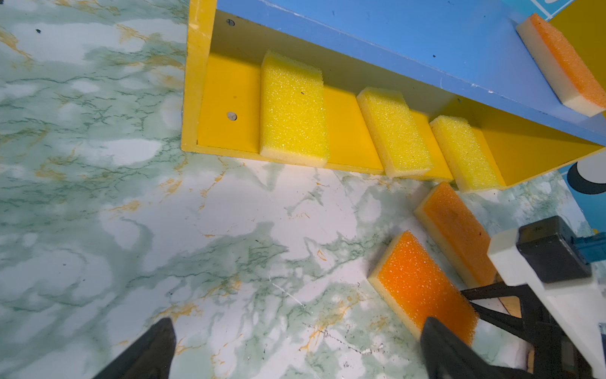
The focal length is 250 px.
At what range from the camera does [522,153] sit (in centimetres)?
43.0

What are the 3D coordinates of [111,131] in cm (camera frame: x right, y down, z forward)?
(-16.0, -4.6, 20.3)

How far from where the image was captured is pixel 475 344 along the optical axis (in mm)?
297

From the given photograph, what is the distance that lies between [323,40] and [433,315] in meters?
0.255

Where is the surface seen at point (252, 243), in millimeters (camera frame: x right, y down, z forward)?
(-45, 44, 222)

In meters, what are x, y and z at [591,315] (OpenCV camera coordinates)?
(0.186, 0.077, 0.172)

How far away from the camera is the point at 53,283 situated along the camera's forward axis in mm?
155

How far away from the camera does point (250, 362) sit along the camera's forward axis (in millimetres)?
188

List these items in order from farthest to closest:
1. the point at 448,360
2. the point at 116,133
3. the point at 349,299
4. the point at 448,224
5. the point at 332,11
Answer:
the point at 448,224 > the point at 349,299 > the point at 116,133 > the point at 332,11 > the point at 448,360

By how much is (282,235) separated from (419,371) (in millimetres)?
181

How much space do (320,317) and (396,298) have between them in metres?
0.078

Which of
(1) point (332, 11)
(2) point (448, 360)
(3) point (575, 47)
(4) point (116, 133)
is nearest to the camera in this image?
(2) point (448, 360)

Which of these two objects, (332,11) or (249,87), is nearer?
(332,11)

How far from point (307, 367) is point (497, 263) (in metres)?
0.164

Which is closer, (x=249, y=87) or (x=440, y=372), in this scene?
(x=440, y=372)

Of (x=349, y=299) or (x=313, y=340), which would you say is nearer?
(x=313, y=340)

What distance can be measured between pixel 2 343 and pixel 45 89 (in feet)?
0.556

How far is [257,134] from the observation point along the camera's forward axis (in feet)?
0.835

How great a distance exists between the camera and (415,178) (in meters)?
0.352

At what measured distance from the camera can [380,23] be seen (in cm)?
17.0

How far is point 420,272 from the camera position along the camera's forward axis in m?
0.271

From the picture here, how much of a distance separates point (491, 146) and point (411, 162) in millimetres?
256

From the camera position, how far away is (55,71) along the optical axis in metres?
0.200
